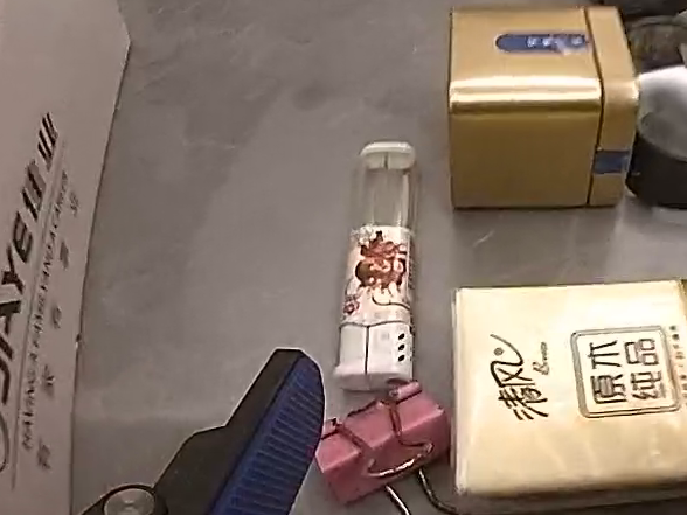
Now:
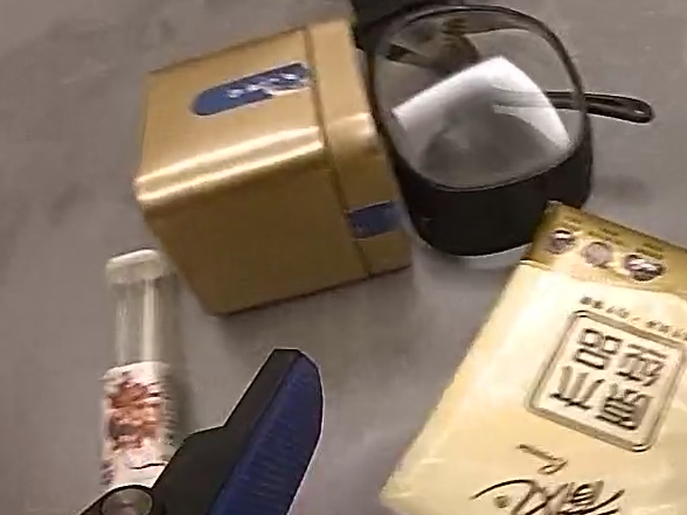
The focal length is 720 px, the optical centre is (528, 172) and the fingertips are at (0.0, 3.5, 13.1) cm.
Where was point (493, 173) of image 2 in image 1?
out of view
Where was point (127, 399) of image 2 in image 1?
[379, 251]
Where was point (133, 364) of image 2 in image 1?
[385, 227]
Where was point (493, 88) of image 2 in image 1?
[682, 89]
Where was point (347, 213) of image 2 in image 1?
[596, 150]
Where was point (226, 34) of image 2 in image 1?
out of view
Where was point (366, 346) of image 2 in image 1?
[572, 257]
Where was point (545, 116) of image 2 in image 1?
out of view
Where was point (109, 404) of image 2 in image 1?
[359, 252]
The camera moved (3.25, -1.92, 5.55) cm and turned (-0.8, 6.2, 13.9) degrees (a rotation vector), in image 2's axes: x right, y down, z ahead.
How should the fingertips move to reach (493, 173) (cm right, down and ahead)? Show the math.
Match in image 1: out of view, so can't triangulate
Estimated depth ≈ 16.5 cm
Right of the camera = (x − centre x) × depth ÷ focal length = (493 − 528) × 16.5 ÷ 720 = -0.8 cm
Down from the camera = (y − centre y) × depth ÷ focal length = (173 − 172) × 16.5 ÷ 720 = 0.0 cm
From the fingertips = (right, down, depth) − fingertips = (-0.8, 0.0, 16.5) − (0.0, 3.5, 13.1) = (-0.8, -3.5, 3.4) cm
Would closing now pinch that exact spot? no
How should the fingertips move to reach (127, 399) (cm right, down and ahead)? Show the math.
Match in image 1: (379, 251)
Lens distortion: too large to triangulate
Estimated depth ≈ 13.6 cm
Right of the camera ≈ -8.9 cm
Down from the camera ≈ 5.0 cm
From the fingertips = (right, down, depth) − fingertips = (-8.9, 5.0, 13.6) − (0.0, 3.5, 13.1) = (-8.9, 1.5, 0.5) cm
Would closing now pinch that exact spot? no
